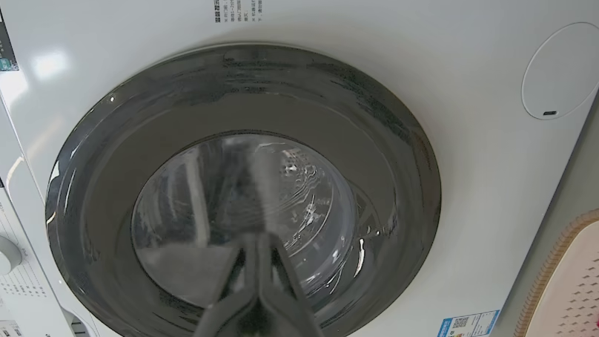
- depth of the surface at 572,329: 491 mm
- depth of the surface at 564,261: 442 mm
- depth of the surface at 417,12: 481 mm
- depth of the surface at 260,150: 502 mm
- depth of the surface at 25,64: 406 mm
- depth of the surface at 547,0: 510 mm
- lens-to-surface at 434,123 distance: 536 mm
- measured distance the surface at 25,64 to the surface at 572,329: 749 mm
